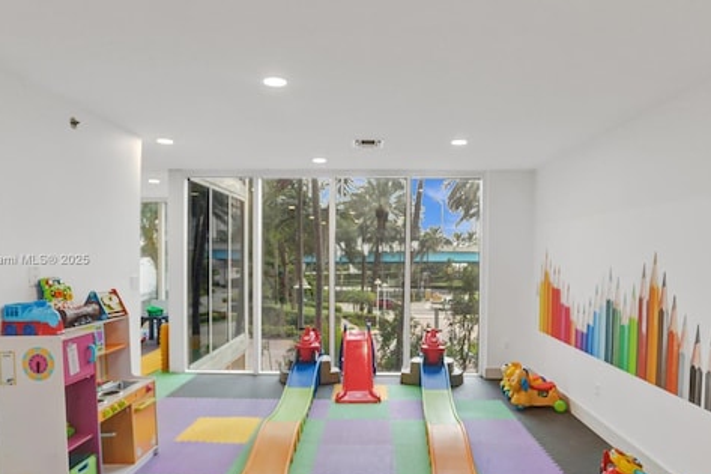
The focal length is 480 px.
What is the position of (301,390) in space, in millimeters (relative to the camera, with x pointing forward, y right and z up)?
(4866, -544, -1565)

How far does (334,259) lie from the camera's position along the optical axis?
20.2ft

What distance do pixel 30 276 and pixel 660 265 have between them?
13.8 ft

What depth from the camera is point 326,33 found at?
2.38 metres

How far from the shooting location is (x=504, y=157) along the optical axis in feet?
16.9

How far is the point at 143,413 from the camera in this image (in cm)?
355

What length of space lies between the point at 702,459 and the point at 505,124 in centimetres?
266

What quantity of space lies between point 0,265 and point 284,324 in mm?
3662

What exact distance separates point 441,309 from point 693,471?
352cm

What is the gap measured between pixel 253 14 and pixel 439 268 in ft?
14.6

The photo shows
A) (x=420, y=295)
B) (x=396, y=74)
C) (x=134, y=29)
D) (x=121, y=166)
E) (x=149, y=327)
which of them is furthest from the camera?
(x=149, y=327)

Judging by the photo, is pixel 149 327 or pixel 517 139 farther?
pixel 149 327

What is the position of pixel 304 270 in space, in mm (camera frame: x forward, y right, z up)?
(6238, -648, -434)

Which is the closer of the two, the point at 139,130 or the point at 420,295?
the point at 139,130

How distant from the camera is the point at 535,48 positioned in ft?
8.09

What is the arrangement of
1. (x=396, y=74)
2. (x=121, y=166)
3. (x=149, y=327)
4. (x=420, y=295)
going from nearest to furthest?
(x=396, y=74) < (x=121, y=166) < (x=420, y=295) < (x=149, y=327)

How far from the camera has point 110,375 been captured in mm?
3818

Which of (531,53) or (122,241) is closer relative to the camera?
(531,53)

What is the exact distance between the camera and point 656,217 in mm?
3329

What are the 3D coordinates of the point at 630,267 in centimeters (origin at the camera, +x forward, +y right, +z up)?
(366, 215, -24)

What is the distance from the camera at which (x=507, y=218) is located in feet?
19.4

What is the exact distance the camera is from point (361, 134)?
4317 millimetres

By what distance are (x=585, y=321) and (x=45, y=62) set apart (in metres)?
4.55
